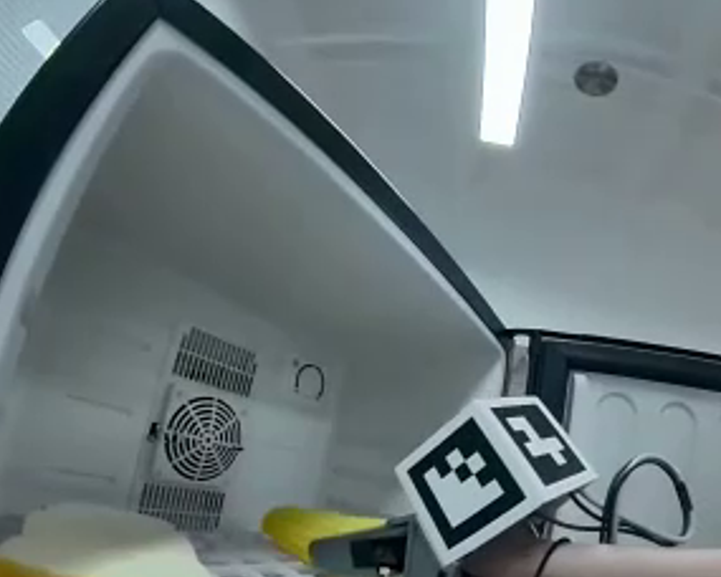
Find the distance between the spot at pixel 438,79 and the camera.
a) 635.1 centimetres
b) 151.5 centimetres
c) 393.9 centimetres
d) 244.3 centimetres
d)
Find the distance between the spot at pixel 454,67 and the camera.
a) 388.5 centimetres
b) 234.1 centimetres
b)
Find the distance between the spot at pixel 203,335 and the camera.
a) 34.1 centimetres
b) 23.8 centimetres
a)
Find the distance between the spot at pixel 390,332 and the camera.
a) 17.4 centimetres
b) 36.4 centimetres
b)
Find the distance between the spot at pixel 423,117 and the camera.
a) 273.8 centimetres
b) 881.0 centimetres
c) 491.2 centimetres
a)
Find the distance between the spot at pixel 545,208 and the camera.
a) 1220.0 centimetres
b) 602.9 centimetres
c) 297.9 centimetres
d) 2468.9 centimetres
c)
